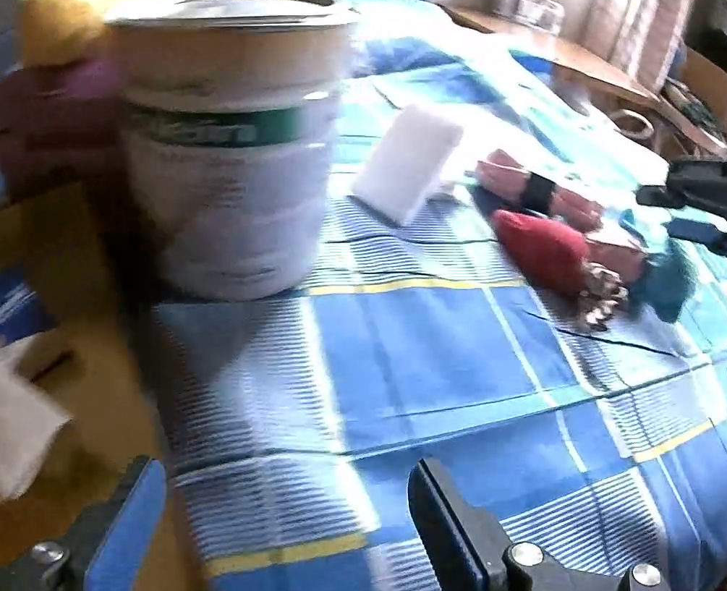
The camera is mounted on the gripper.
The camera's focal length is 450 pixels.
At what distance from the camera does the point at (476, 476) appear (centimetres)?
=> about 20.8 cm
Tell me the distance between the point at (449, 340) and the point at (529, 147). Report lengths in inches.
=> about 13.5 in
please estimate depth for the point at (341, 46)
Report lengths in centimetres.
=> about 18.5 cm
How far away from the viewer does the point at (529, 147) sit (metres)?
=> about 0.495 m
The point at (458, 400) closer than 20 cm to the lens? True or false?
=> false
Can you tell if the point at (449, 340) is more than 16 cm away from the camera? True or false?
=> true
